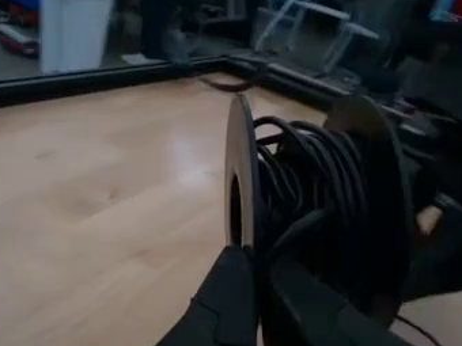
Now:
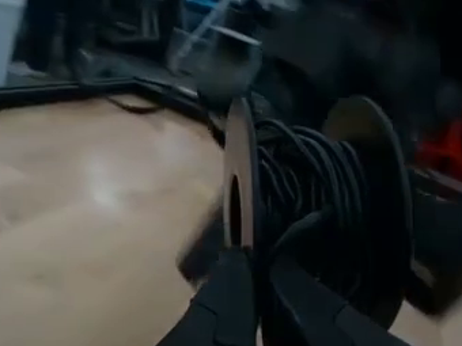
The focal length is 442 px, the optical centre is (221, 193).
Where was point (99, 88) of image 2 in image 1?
[192, 67]
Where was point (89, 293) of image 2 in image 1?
[187, 271]
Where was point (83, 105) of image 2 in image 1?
[175, 84]
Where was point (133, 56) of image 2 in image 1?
[219, 37]
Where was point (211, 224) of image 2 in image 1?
hidden
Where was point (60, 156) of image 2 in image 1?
[155, 135]
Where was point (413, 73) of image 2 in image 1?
moved
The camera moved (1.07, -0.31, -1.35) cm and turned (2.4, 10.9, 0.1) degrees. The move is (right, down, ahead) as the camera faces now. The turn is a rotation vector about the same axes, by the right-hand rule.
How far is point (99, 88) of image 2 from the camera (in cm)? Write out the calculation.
Match in image 1: (192, 67)
Lens distortion: small
With the camera's turn undone = (192, 67) rotated by (-2.4, -10.9, -0.1) degrees = (106, 83)
Shift in x = 106 - 99 = 7 px, too small to triangulate
Depth by eye ≈ 60.3 cm
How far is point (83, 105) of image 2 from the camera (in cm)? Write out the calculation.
Match in image 1: (175, 84)
Lens distortion: small
With the camera's turn undone = (175, 84) rotated by (-2.4, -10.9, -0.1) degrees = (88, 100)
Shift in x = 88 - 83 = 5 px, too small to triangulate
Depth by eye ≈ 57.2 cm
